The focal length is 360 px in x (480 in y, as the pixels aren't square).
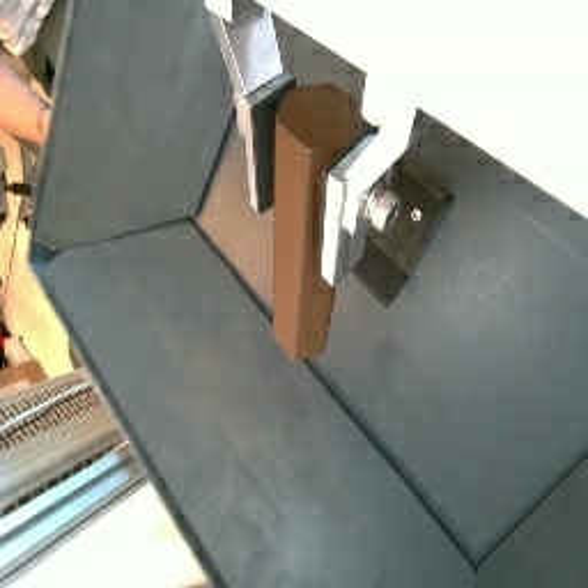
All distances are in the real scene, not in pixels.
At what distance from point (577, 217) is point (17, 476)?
4.713 feet

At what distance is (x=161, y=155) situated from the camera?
503 mm

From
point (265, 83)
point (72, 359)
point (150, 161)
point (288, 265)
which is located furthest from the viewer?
point (72, 359)

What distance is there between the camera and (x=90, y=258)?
0.533 meters

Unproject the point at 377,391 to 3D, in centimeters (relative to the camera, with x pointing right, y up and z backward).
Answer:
(10.9, -8.9, -43.3)

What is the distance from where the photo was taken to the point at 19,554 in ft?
1.182

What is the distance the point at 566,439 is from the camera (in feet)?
1.120

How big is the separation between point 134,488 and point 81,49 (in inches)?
16.96

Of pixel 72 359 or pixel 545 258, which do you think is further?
pixel 72 359

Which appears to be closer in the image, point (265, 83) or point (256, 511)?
point (265, 83)

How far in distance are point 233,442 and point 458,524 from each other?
10.51 inches

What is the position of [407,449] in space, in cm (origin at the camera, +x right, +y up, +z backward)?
(14.2, -13.7, -42.1)

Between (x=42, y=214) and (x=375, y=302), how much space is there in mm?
476

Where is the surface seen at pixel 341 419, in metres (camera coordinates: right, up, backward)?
(0.066, -0.116, -0.441)

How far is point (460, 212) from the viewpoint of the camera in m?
0.369

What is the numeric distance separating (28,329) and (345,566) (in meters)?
2.671

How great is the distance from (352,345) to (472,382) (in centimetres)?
13.4

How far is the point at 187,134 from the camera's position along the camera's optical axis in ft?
1.625

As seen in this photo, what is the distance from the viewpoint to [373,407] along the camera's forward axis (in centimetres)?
43.7

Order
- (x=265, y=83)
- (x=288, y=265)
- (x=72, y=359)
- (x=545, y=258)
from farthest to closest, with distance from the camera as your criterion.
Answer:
1. (x=72, y=359)
2. (x=545, y=258)
3. (x=288, y=265)
4. (x=265, y=83)

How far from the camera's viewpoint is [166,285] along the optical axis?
0.512m

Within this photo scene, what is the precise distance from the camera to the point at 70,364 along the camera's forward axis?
2.132 metres
